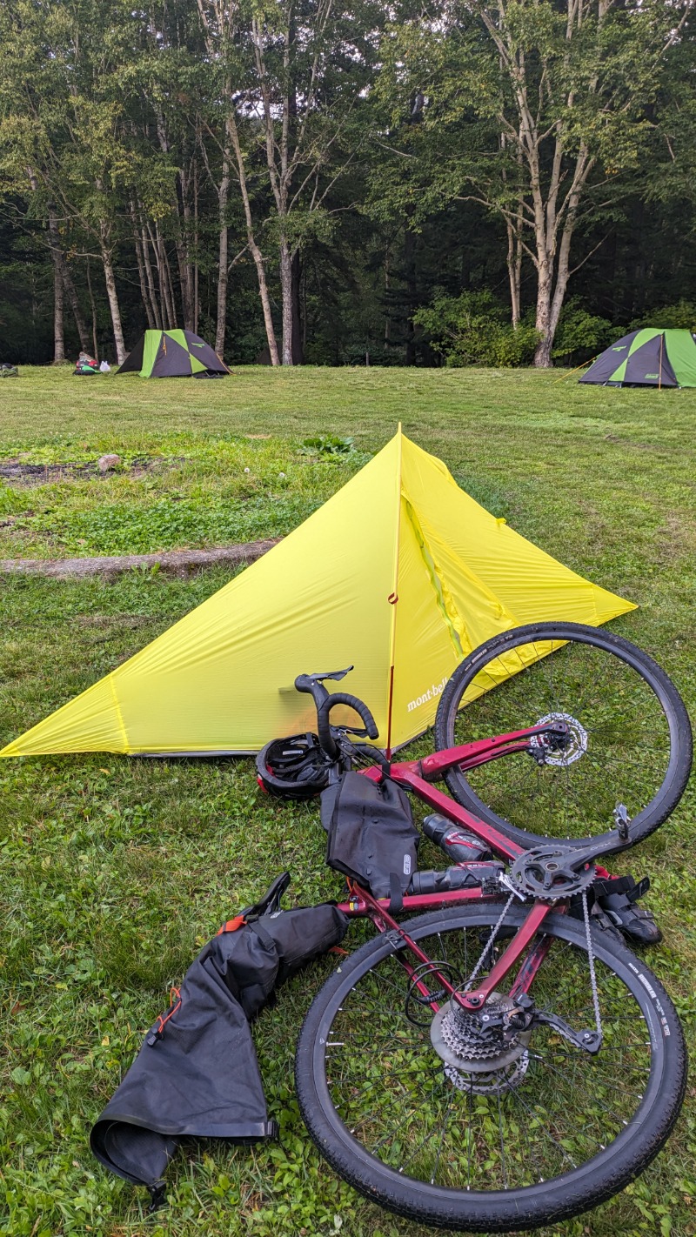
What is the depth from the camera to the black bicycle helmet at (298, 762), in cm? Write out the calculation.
Edges: (255, 766), (331, 766)
Actual size parallel to the image plane ≈ 32.9 cm
Size in pixels = 331 − 255 = 76 px
Focal length ≈ 700 px
Depth = focal length × actual size / size in pixels = 700 × 32.9 / 76 = 303.0 cm
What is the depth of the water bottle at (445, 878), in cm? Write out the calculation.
Edges: (406, 891), (479, 878)
Actual size parallel to the image plane ≈ 23.4 cm
Size in pixels = √((479 − 406)² + (891 − 878)²) = 74 px
Depth = focal length × actual size / size in pixels = 700 × 23.4 / 74 = 221.4 cm
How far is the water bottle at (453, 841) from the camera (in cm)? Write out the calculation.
Edges: (427, 815), (485, 860)
Actual size parallel to the image plane ≈ 25.1 cm
Size in pixels = √((485 − 427)² + (860 − 815)²) = 73 px
Depth = focal length × actual size / size in pixels = 700 × 25.1 / 73 = 240.7 cm
